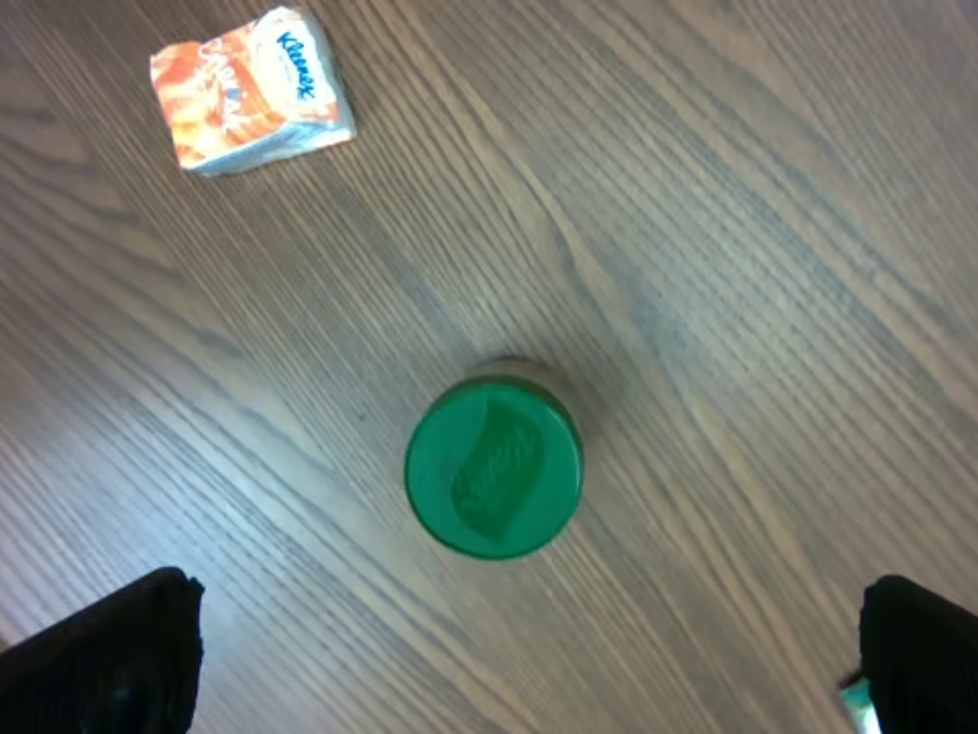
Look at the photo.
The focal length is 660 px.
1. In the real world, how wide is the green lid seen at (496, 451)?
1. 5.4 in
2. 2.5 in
2.
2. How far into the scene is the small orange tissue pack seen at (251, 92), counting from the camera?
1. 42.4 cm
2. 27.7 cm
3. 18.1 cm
2.
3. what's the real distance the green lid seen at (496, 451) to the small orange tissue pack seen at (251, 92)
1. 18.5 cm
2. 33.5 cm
1.
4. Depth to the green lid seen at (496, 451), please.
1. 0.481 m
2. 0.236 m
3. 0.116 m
2.
